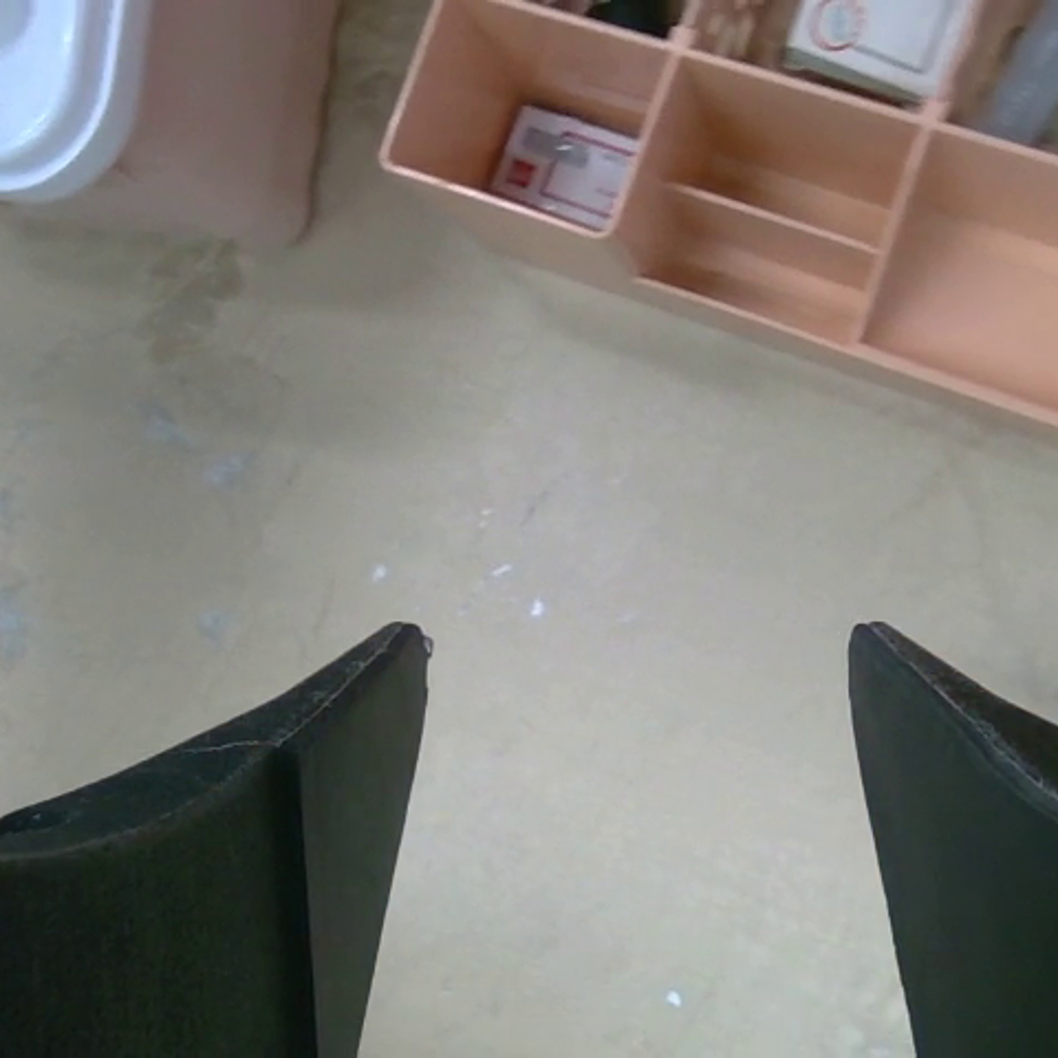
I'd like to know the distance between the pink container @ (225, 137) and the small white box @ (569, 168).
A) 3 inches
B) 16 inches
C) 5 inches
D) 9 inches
C
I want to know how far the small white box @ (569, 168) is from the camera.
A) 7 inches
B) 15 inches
B
